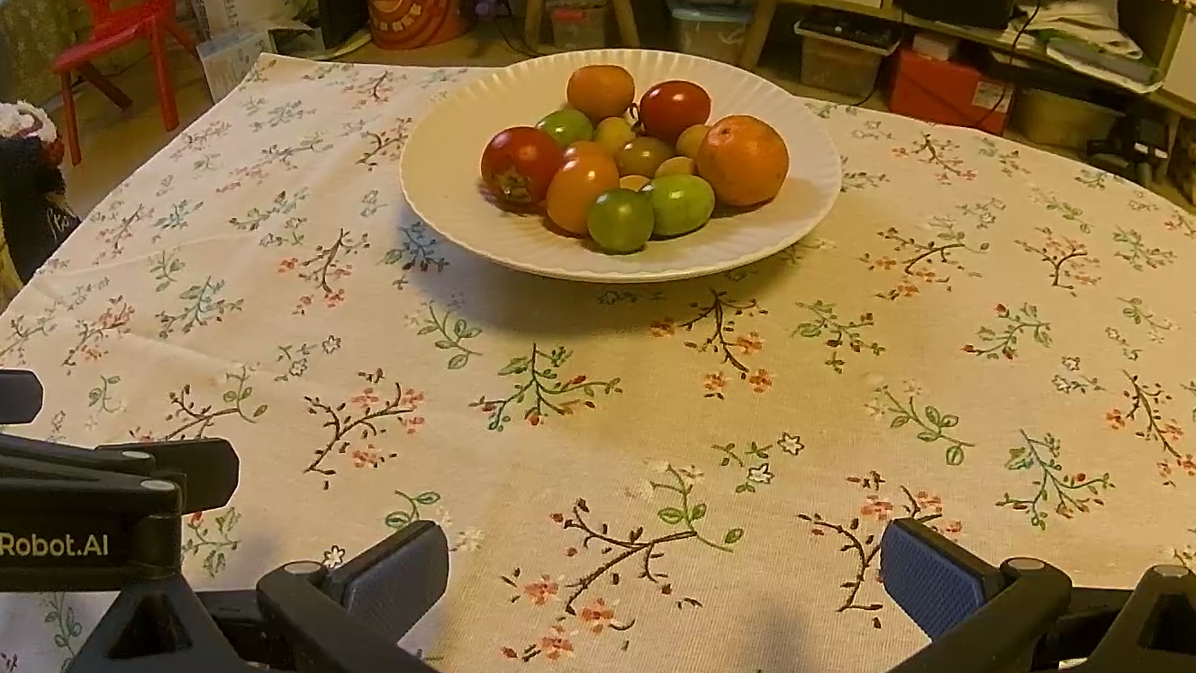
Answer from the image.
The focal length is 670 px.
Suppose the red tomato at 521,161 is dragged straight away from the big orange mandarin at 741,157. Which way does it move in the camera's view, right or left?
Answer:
Left
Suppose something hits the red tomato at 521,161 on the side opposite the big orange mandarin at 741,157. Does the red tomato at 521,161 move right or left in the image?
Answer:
Right
